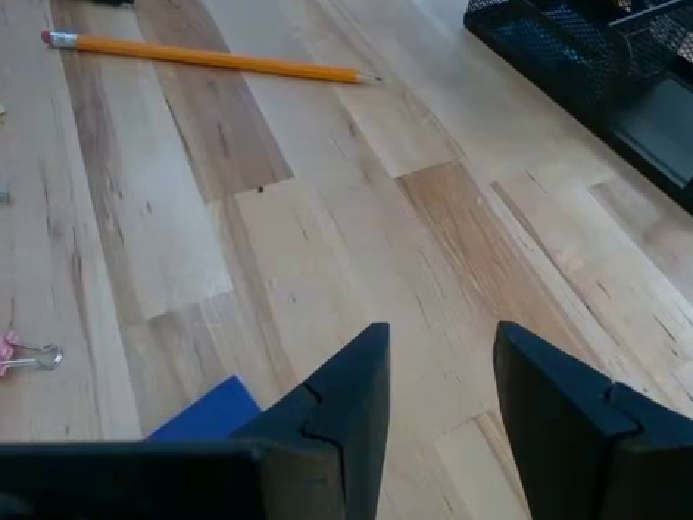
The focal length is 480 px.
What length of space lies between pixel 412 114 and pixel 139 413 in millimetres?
196

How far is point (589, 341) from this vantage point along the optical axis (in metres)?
0.186

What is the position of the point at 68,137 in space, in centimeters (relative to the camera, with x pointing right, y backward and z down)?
(-13.5, -25.1, -6.0)

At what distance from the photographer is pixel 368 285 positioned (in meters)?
0.202

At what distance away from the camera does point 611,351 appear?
0.602 feet

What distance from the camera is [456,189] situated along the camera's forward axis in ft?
0.765

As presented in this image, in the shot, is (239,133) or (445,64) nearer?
(239,133)

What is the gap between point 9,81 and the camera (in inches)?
10.81

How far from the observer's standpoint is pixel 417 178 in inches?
9.35

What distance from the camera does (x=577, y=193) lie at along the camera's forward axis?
233 millimetres

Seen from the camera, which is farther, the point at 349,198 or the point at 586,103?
the point at 586,103

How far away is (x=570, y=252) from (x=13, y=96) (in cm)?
29.0

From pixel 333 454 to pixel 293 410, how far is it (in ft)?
0.047

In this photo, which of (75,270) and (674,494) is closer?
(674,494)

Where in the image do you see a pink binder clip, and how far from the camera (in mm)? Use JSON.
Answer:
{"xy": [6, 355], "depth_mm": 184}

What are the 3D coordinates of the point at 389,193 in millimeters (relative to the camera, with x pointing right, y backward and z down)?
(21, -231, -32)

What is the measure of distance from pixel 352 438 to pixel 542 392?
3.5 centimetres

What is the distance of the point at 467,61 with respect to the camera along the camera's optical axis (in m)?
0.297
